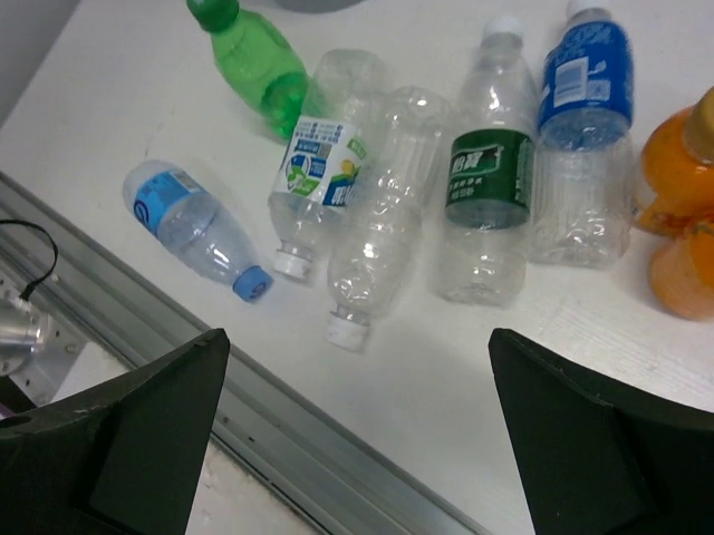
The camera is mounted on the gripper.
Moving straight along its axis, the tool tip reaches the level of the green bottle at (259, 64) after 265 millimeters.
Relative to the end effector, the green bottle at (259, 64) falls on the left.
With respect to the fingers, the blue-white label at (588, 67) is located on the right.
Depth-wise, along the approach, the orange bottle at (675, 181) lies in front of the fingers by 126 millimeters.
With the gripper as reference, the orange bottle at (675, 181) sits to the right.
